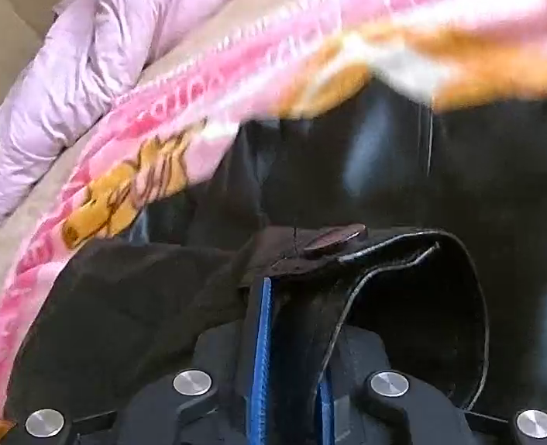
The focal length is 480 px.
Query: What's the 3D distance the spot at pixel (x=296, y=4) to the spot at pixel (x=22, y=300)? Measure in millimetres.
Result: About 604 millimeters apart.
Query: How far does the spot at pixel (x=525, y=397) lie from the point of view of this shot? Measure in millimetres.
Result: 161 millimeters.
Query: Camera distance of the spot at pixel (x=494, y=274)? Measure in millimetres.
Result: Around 205 millimeters.
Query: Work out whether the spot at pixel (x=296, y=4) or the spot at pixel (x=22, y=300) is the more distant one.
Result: My answer is the spot at pixel (x=296, y=4).
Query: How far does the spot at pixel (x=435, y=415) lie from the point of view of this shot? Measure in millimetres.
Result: Estimated at 74 millimeters.
